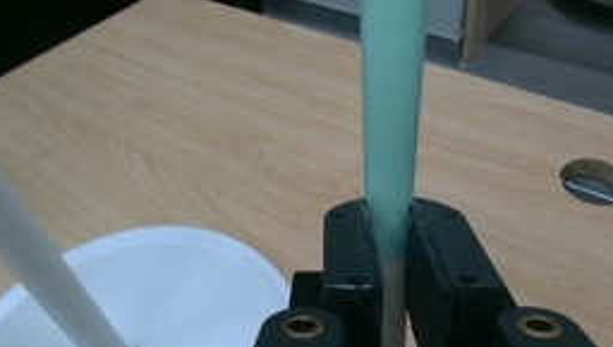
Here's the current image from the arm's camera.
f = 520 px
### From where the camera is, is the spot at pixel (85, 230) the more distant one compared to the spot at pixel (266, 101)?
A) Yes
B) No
B

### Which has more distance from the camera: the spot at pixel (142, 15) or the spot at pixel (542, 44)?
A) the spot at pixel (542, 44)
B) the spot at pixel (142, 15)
A

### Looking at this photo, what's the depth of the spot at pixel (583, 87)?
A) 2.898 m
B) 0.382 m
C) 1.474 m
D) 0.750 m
C

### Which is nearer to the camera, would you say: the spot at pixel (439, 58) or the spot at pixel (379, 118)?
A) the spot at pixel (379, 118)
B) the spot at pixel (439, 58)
A

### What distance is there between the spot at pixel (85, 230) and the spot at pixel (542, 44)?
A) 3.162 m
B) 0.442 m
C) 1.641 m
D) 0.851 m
C

